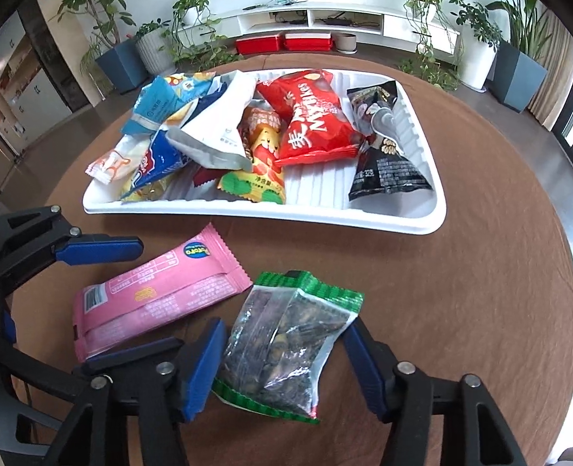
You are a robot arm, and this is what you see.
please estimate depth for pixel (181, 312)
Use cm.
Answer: Close to 13 cm.
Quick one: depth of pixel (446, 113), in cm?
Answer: Roughly 23 cm from the viewpoint.
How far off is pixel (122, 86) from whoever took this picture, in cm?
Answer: I'd say 167 cm.
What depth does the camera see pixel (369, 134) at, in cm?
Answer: That's 16 cm.
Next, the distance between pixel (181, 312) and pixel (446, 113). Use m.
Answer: The distance is about 0.35 m.
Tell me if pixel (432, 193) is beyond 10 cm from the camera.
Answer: Yes.
